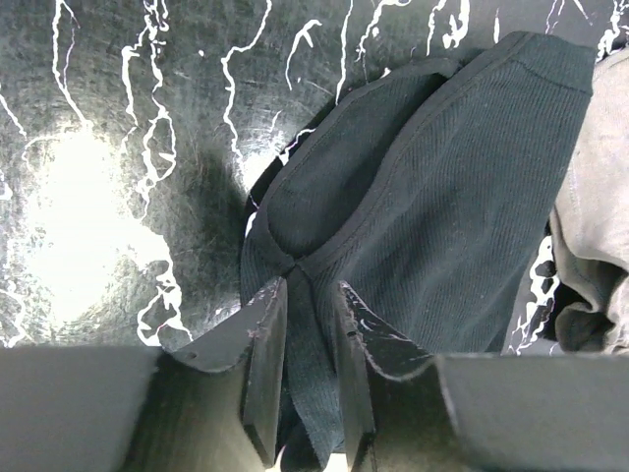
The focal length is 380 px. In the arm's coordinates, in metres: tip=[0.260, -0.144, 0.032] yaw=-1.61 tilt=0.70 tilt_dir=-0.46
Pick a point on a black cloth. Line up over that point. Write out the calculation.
Black cloth: at (416, 199)
Spot straight below the gripper: (306, 283)
Error right in the picture ≈ 0.048 m
Error up in the picture ≈ 0.033 m
Picture right, in the arm's axes = (cos(yaw), sin(yaw)) = (cos(-1.61), sin(-1.61)) = (-0.039, -0.999)
Picture up, in the arm's axes = (-sin(yaw), cos(yaw)) = (0.999, -0.039)
Move = error right * picture right + error up * picture up = 0.048 * (-0.039, -0.999) + 0.033 * (0.999, -0.039) = (0.031, -0.049) m
New position = tip + move = (0.260, -0.144) + (0.031, -0.049) = (0.291, -0.193) m
Length of the move = sqrt(0.031^2 + (-0.049)^2) = 0.058 m
Lined up before the move (within 0.02 m)? 0.058 >= 0.02, so no
